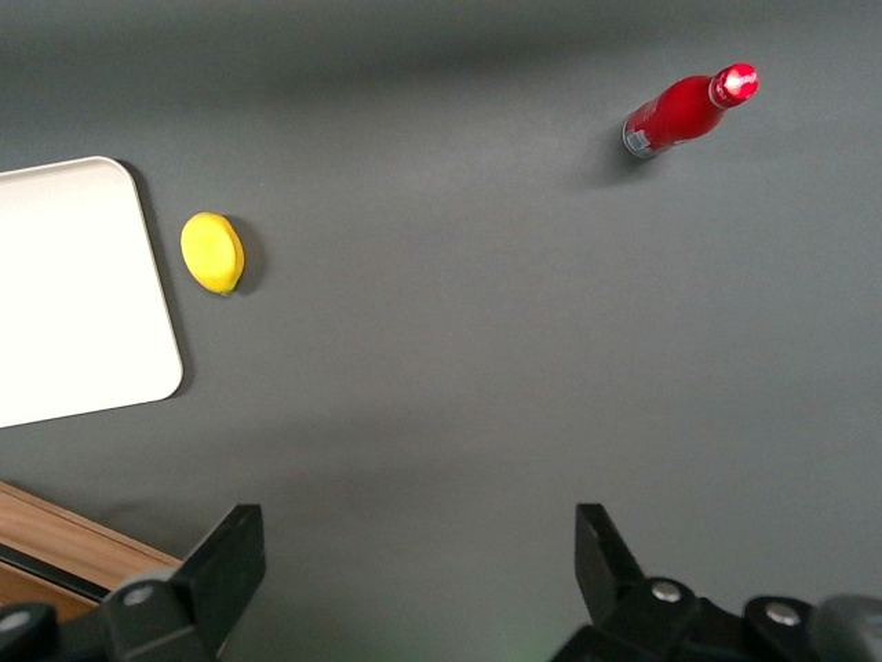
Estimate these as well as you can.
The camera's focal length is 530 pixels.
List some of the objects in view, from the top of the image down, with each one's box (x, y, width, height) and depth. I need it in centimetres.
red bottle: [623, 63, 136, 96], 44.1 cm
white tray: [0, 157, 182, 271], 58.9 cm
yellow lemon: [181, 212, 63, 83], 54.3 cm
brown wooden box: [0, 483, 181, 138], 57.5 cm

